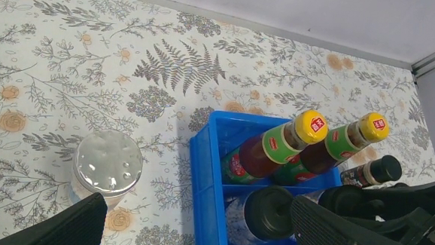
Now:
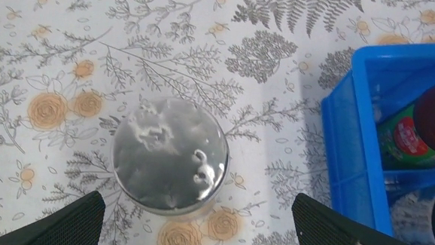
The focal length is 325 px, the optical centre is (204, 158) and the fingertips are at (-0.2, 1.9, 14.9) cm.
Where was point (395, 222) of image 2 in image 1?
[228, 218]
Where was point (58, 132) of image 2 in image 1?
out of view
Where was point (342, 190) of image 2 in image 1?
[200, 198]
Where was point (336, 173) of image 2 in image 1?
[197, 186]
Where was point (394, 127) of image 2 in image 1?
[230, 159]
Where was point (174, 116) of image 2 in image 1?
[114, 141]
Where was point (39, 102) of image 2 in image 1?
out of view
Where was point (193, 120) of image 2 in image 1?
[124, 145]
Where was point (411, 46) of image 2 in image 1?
[241, 114]
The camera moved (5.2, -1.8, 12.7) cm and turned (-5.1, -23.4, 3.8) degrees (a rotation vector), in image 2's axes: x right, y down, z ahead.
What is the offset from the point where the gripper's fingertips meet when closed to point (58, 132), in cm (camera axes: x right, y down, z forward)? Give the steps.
Same point in image 1: out of view, so can't triangulate
Estimated depth ~ 31.4 cm
Right of the camera = (x - centre x) * depth / focal length = (58 - 204) * 31.4 / 325 = -14.1 cm
Down from the camera = (y - centre y) * depth / focal length = (132 - 158) * 31.4 / 325 = -2.5 cm
From the fingertips = (right, down, depth) - fingertips = (-14.1, -2.5, 31.4) - (-0.2, 1.9, 14.9) = (-13.9, -4.4, 16.5) cm
Between the fingers? no
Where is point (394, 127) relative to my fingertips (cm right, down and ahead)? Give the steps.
Same point in image 1: (230, 159)
Lens distortion: small, but the point shifts too little to triangulate reliably
Estimated depth ~ 24.2 cm
Right of the camera ~ 14.4 cm
Down from the camera ~ -2.4 cm
From the fingertips = (right, down, depth) - fingertips = (14.4, -2.4, 24.2) - (-0.2, 1.9, 14.9) = (14.6, -4.3, 9.3) cm
Between the fingers? no
